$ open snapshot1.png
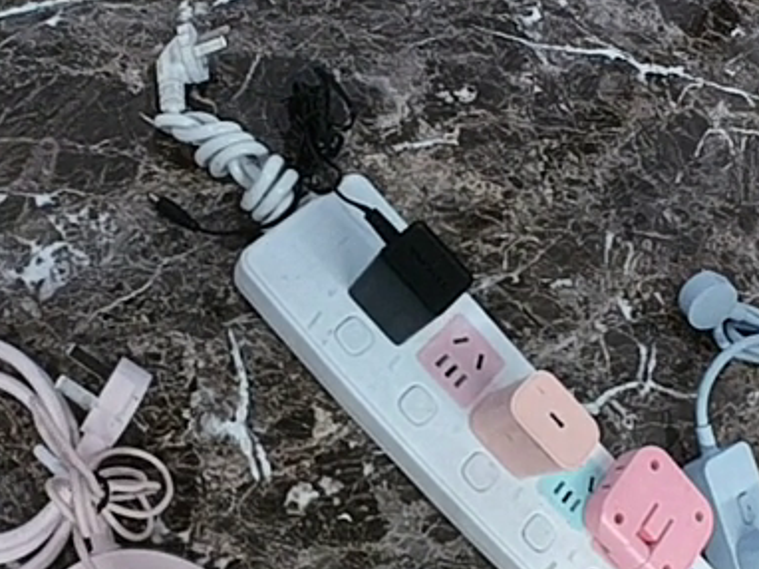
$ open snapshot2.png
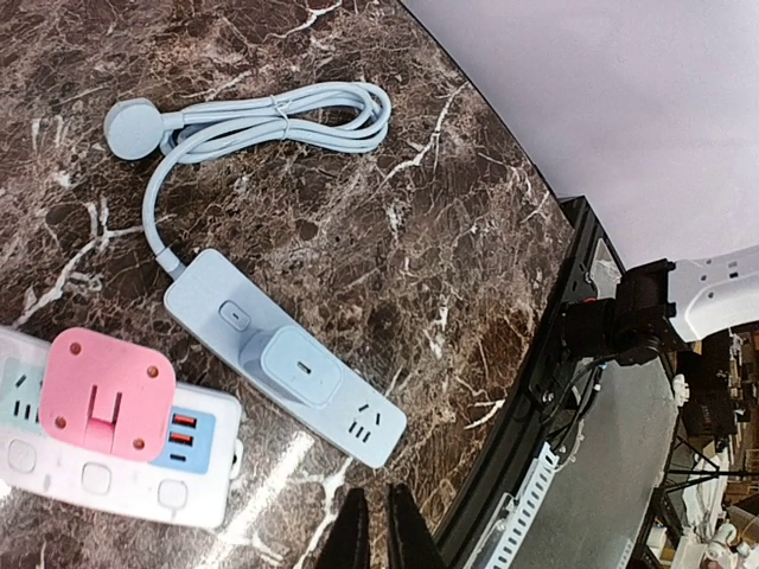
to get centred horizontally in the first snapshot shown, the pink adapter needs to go left.
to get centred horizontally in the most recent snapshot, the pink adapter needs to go right.
